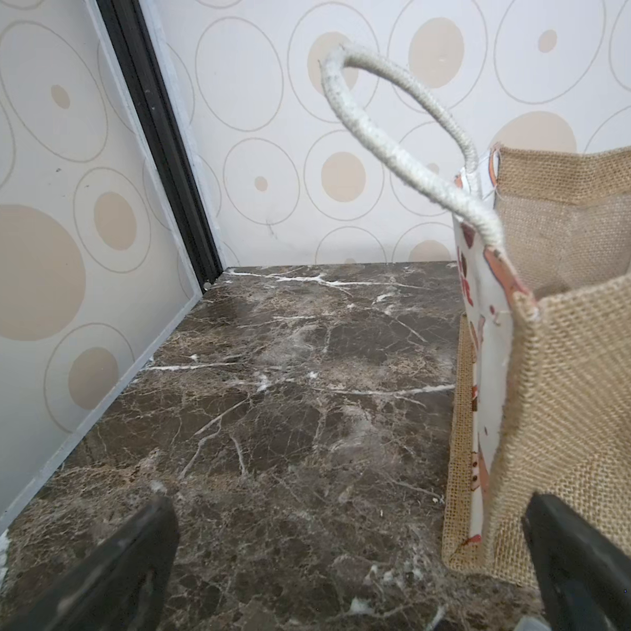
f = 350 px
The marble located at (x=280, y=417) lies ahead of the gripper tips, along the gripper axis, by 149mm.
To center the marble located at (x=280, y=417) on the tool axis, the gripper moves 55mm to the left and 101mm down.
